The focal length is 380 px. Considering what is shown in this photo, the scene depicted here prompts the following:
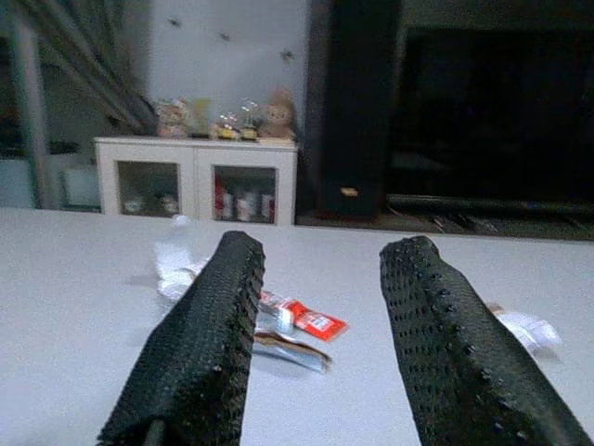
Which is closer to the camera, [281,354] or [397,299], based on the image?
[397,299]

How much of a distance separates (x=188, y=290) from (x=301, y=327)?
0.41 m

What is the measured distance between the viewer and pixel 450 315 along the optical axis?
0.217 ft

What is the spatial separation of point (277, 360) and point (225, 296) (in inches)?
14.12

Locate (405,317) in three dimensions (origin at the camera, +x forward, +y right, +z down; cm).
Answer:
(8.6, 2.5, 2.3)

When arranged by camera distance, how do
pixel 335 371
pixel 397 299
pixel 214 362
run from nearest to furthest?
pixel 214 362, pixel 397 299, pixel 335 371

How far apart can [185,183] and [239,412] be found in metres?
1.32

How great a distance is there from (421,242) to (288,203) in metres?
1.24

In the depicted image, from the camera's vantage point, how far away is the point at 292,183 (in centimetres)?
131.2

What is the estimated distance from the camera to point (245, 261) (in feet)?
0.27

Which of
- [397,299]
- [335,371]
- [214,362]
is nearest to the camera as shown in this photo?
[214,362]

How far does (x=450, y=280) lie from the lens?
0.07 meters

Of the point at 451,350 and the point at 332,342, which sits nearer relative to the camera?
the point at 451,350

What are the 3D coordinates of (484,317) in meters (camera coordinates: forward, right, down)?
(0.066, 0.033, 0.017)

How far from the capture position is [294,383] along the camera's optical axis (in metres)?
0.36

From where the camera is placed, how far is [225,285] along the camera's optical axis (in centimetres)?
7.2

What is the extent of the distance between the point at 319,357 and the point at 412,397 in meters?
0.33

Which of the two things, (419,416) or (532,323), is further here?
(532,323)

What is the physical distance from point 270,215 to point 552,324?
1.02 metres

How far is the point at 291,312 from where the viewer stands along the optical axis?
0.46 metres

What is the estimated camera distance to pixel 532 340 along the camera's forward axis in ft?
1.35

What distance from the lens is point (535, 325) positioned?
0.42 metres

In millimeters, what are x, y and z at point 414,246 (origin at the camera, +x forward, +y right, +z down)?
(89, 28, 7)
